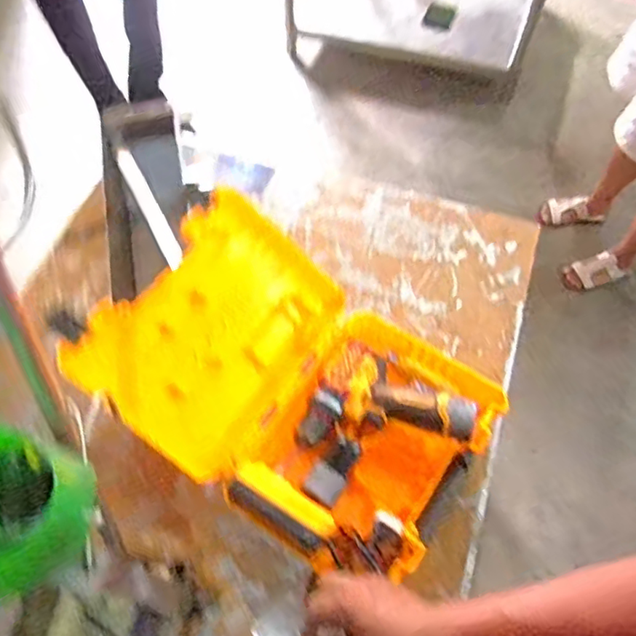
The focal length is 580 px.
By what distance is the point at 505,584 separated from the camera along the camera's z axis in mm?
1383

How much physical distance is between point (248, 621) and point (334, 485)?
19.8cm

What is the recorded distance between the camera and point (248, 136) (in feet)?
7.15

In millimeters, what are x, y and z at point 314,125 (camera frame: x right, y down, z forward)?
(-12, -705, 2115)

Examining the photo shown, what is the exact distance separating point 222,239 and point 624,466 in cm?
134.1

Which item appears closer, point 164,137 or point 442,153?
point 164,137

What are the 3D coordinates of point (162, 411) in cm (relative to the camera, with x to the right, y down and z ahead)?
(-19.1, 11.5, 71.1)

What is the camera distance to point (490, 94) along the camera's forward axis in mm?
2140

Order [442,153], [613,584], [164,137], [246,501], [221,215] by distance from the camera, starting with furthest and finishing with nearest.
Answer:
[442,153], [164,137], [221,215], [246,501], [613,584]

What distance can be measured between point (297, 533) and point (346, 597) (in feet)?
0.45

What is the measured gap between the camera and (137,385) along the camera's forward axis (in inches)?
27.66

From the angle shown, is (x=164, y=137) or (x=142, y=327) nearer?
(x=142, y=327)

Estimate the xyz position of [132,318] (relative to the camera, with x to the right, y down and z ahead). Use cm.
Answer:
(-22.6, 0.0, 70.5)

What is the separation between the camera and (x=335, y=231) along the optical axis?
970mm

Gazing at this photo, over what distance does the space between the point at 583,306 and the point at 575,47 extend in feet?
4.06

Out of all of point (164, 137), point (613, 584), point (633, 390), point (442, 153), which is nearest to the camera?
point (613, 584)

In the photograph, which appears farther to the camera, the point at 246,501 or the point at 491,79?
the point at 491,79

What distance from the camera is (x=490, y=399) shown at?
765 mm

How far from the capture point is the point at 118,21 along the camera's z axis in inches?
74.62

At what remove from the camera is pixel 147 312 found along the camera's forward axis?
71.6 cm

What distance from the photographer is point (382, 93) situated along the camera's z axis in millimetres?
2295

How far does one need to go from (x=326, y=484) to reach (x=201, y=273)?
1.019 feet

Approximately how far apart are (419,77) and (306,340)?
5.650 ft
